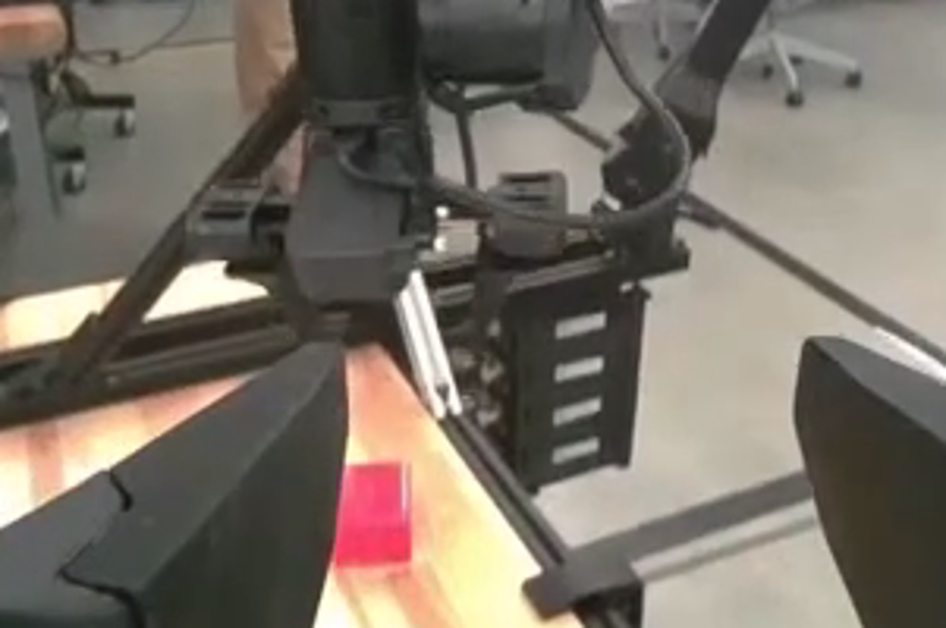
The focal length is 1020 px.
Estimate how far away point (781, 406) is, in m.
2.29
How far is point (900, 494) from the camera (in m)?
0.09
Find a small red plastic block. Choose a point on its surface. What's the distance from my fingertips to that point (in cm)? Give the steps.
Where the fingertips would meet: at (588, 385), depth ≈ 11.0 cm
Small red plastic block: at (372, 532), depth ≈ 57.5 cm
Ahead = object depth - fingertip depth = 57.5 - 11.0 = 46.5 cm
Right of the fingertips ≈ -7.9 cm
Down from the fingertips ≈ 16.5 cm
Straight-line distance = sqrt(ahead^2 + right^2 + down^2) = sqrt(46.5^2 + (-7.9)^2 + 16.5^2) = 50.0 cm
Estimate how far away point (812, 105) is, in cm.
424.6
